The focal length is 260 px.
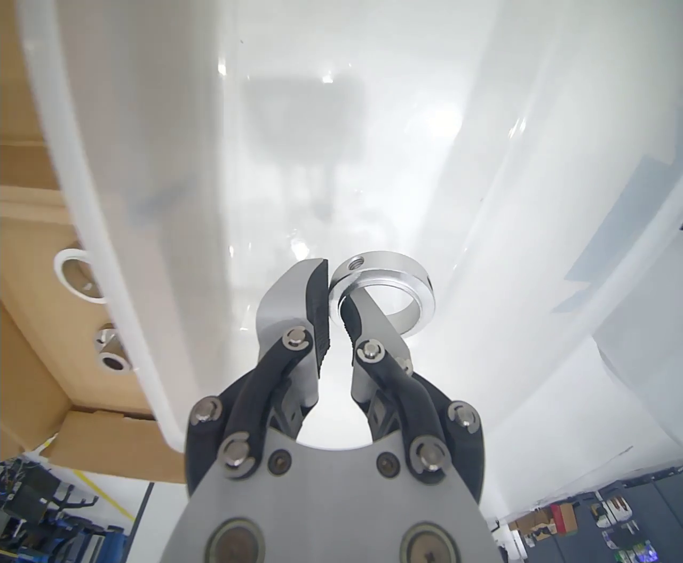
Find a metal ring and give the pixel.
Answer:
[395, 264]

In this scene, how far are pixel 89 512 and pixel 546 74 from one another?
212.50 inches

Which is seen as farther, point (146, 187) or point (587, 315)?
point (587, 315)

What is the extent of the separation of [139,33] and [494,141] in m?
0.175

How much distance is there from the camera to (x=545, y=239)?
0.187m

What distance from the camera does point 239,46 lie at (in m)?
0.119

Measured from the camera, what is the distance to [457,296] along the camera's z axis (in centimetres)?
21.4

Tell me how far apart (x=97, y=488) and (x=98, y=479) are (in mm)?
344

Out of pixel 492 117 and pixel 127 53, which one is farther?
pixel 492 117

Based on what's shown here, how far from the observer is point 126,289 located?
0.090 metres

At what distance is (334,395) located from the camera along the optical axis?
0.294 metres

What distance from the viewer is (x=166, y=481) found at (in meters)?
0.269

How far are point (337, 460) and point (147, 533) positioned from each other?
91.2 centimetres

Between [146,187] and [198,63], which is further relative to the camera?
[198,63]

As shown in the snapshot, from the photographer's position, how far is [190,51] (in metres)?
0.107

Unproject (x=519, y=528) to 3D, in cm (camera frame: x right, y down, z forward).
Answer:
(303.8, 394.6, 370.1)

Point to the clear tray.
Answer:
(79,176)

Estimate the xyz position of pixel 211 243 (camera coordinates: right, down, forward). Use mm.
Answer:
(-78, -27, 164)

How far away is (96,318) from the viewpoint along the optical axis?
21.7 centimetres
